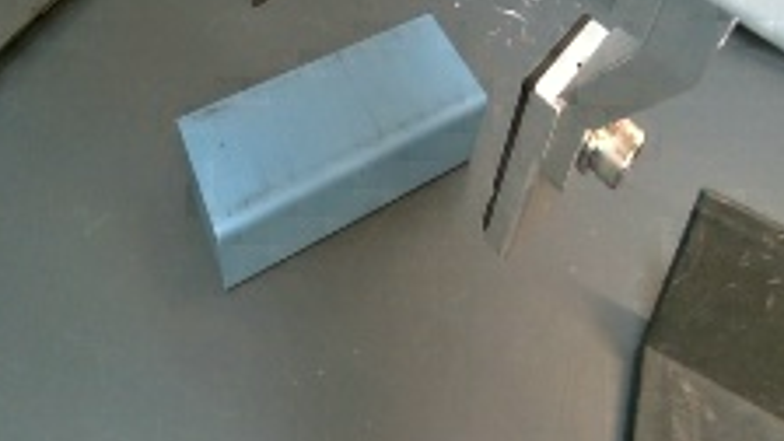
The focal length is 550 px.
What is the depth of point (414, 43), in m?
0.20
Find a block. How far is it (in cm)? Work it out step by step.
Location: (292, 159)
Endpoints: (201, 204), (467, 71)
Span in the image = √((467 − 201)² + (204 − 71)²) = 297 px
Physical span ≈ 9.9 cm
Depth = focal length × physical span / span in the image = 550 × 9.9 / 297 = 18.3 cm
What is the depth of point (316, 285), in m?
0.18
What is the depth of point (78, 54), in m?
0.23
